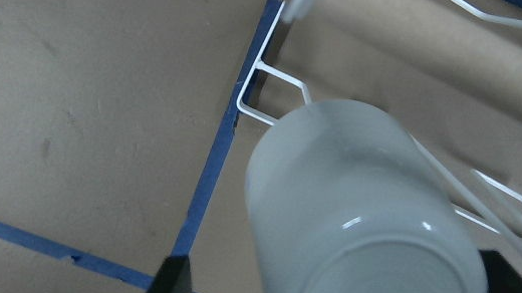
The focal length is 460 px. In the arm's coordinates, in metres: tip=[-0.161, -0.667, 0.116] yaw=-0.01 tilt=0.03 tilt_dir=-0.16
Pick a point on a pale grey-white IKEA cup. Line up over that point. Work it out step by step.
Pale grey-white IKEA cup: pixel (366, 253)
Where the gripper would land: (310, 177)
Error right in the picture ≈ 0.005 m
Error up in the picture ≈ 0.026 m (measured parallel to the ground, though from here the point appears below the landing spot)
Picture right, in the arm's axes = (cos(yaw), sin(yaw)) = (cos(-0.01), sin(-0.01)) = (1.000, -0.010)
Picture up, in the arm's axes = (-sin(yaw), cos(yaw)) = (0.010, 1.000)
Move = error right × picture right + error up × picture up = 0.005 × (1.000, -0.010) + 0.026 × (0.010, 1.000) = (0.005, 0.026) m
New position = tip + move = (-0.161, -0.667) + (0.005, 0.026) = (-0.156, -0.641) m
Distance to move = √(0.005² + 0.026²) = 0.026 m
Already lined up (within 0.02 m)? 0.026 ≥ 0.02, so no
